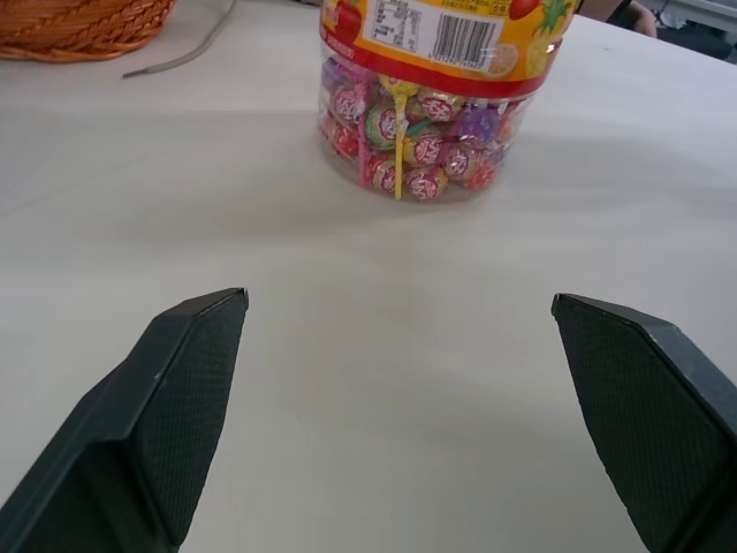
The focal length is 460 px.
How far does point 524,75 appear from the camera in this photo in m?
0.236

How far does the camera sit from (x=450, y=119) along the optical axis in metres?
0.248

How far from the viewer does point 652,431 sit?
68mm

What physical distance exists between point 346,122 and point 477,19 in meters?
0.093

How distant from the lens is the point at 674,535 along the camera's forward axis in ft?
0.208

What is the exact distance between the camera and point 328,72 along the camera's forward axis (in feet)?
0.865

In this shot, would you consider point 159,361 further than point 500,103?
No

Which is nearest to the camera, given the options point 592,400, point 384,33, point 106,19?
point 592,400

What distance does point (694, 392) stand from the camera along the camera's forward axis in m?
0.062

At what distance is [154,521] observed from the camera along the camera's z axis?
0.208 ft

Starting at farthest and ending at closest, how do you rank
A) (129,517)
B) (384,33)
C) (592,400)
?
(384,33) > (592,400) > (129,517)

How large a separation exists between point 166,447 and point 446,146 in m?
0.232

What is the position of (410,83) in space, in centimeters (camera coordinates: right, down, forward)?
(2.3, -10.1, 23.7)

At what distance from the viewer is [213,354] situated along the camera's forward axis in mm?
81

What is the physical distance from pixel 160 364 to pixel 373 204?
0.756 ft

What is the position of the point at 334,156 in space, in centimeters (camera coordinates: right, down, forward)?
(-2.0, -7.8, 29.4)

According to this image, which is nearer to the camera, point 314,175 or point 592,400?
point 592,400

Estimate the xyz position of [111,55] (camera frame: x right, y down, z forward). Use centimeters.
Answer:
(-19.6, -17.1, 35.0)

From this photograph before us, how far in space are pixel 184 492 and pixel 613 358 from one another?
74 mm

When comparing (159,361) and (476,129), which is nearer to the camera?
(159,361)

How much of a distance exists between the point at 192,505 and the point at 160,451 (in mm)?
16

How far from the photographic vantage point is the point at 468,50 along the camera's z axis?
0.220 meters

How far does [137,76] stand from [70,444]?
1.187ft
